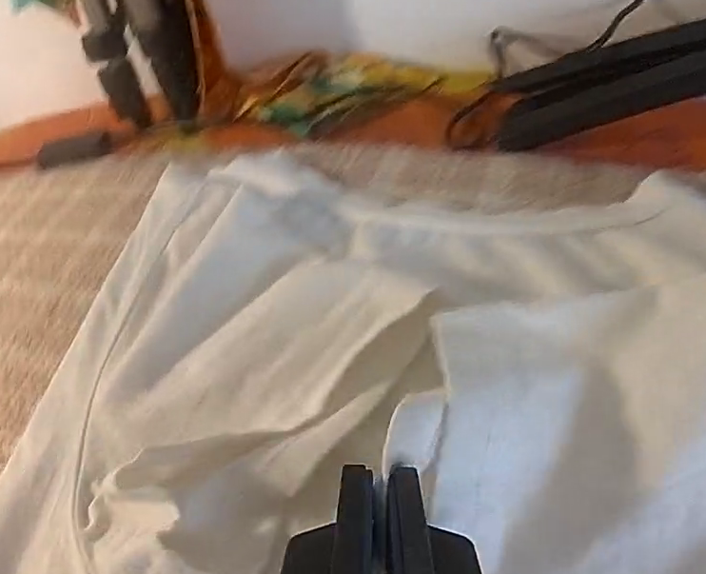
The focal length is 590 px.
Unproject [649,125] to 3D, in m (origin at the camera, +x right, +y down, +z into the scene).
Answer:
(0.141, -0.079, 0.250)

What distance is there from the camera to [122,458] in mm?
168

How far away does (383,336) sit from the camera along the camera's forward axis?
0.576ft

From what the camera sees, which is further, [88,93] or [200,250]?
[88,93]

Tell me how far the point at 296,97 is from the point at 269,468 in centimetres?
22.7

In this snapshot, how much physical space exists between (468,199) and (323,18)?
0.16 m

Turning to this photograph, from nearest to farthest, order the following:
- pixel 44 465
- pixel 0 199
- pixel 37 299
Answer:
pixel 44 465
pixel 37 299
pixel 0 199

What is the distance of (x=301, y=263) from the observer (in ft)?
0.68

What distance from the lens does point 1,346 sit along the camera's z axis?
10.13 inches

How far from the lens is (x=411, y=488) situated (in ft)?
0.34

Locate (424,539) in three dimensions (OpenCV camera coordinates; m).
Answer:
(0.011, 0.040, 0.087)

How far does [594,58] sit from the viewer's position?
23.7 centimetres

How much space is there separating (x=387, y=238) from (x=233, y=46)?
0.21 m

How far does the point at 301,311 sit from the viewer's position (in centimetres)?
19.1

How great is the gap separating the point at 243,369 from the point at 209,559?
2.41 inches

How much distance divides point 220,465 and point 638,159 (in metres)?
0.21

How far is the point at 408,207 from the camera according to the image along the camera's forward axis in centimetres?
22.0

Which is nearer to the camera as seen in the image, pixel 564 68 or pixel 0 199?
pixel 564 68

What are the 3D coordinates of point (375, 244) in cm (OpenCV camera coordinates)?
(0.8, -1.5, 21.0)

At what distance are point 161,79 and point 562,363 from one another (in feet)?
0.88

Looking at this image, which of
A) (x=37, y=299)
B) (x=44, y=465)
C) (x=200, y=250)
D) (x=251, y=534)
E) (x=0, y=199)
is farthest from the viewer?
(x=0, y=199)

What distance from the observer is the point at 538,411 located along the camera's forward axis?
0.457ft

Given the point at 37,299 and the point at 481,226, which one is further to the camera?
the point at 37,299
